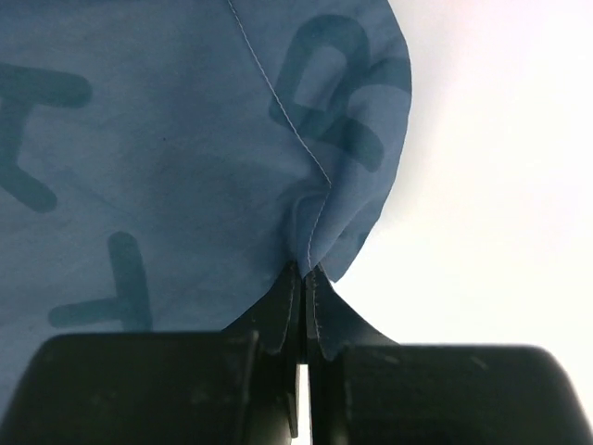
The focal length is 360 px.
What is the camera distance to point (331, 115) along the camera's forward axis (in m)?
0.134

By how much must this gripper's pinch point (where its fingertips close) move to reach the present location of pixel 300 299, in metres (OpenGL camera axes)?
(-0.001, -0.002, 0.048)

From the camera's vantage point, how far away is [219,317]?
0.153m

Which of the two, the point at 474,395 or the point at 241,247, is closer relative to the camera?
the point at 474,395

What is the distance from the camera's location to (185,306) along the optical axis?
15.1cm

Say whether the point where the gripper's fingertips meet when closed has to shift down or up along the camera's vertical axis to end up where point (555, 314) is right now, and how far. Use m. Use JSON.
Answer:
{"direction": "down", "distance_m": 0.026}

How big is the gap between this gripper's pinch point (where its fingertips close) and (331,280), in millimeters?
13

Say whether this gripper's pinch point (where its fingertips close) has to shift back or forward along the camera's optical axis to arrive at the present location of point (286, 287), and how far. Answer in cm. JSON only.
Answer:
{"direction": "back", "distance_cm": 3.9}

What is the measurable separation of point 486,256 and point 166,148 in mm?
144

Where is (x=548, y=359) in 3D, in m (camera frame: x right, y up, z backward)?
(0.022, -0.012, -0.032)

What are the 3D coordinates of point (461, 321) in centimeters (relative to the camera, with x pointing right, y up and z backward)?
(7.5, -4.6, -16.9)

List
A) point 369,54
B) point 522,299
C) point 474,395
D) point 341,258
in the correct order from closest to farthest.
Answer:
point 474,395 → point 369,54 → point 341,258 → point 522,299

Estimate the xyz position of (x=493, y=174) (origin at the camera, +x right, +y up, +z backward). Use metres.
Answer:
(0.083, 0.021, -0.155)

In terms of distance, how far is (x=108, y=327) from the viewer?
0.486ft

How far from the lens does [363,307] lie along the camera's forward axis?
15.9 cm

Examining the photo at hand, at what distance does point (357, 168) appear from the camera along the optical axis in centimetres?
13.5

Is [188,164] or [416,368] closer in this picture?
[416,368]

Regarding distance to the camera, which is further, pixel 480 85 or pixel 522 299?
pixel 522 299

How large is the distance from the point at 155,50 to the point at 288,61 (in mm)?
45

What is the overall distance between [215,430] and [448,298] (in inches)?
6.14

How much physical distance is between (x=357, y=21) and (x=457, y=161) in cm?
6.9

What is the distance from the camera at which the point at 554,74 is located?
0.493 ft

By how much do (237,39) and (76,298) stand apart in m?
0.117

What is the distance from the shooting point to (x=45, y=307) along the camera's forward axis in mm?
141

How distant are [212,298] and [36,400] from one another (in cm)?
12.3

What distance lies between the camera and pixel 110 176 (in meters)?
0.133

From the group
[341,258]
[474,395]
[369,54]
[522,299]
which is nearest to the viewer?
[474,395]
